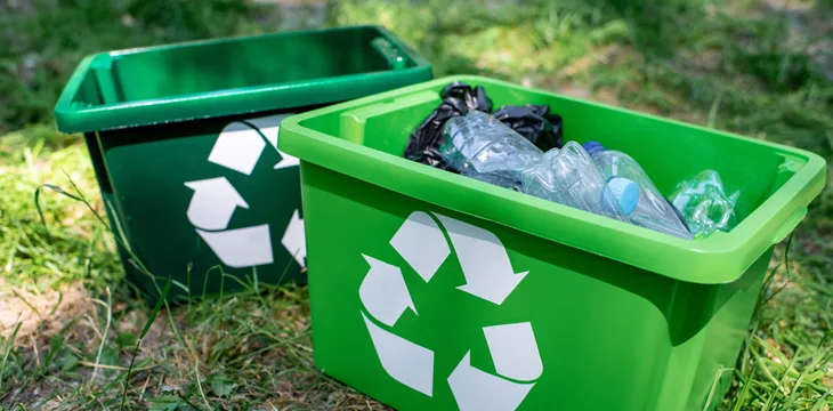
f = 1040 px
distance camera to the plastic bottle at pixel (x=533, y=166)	1.14 metres
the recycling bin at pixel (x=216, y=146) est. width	0.42 metres
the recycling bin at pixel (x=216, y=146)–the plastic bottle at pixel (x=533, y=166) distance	0.39 metres
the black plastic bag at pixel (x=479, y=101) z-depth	1.28 metres
